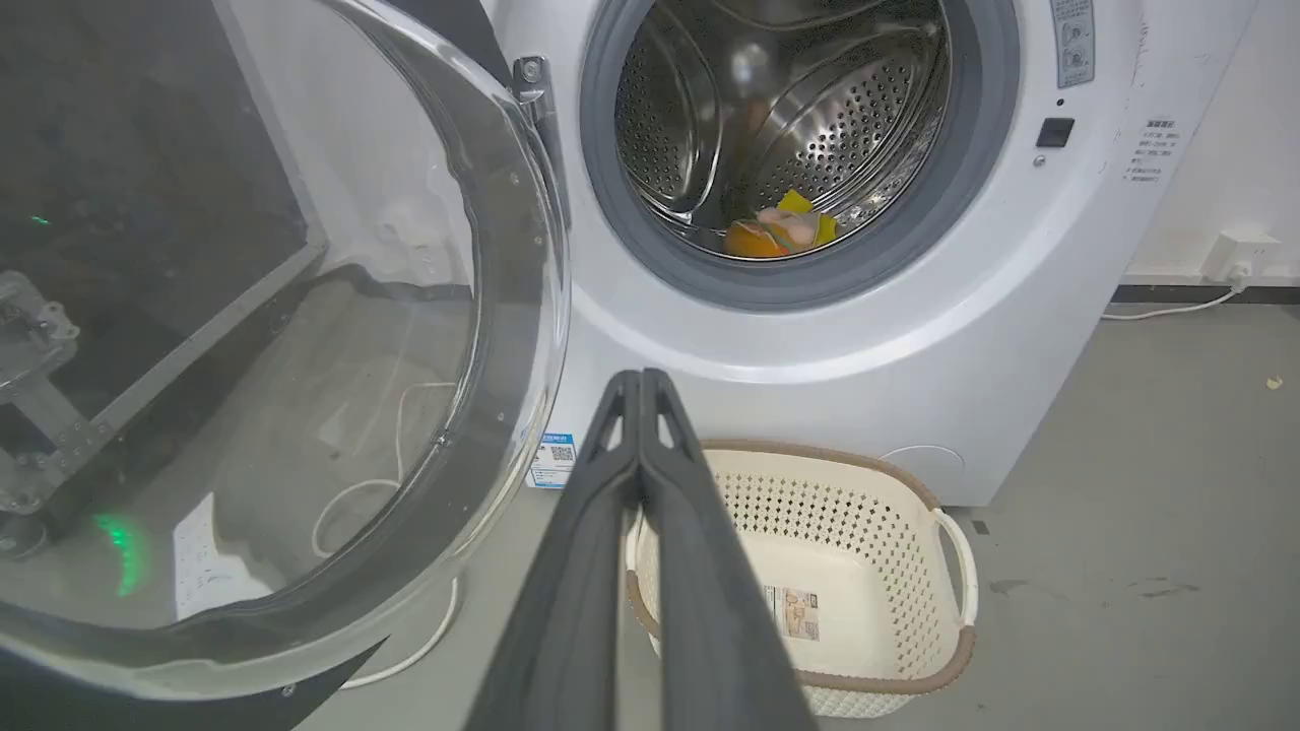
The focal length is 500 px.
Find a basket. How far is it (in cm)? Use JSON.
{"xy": [837, 516], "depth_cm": 59.5}
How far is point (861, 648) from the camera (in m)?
0.530
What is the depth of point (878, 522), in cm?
57.0
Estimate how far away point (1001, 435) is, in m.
0.545
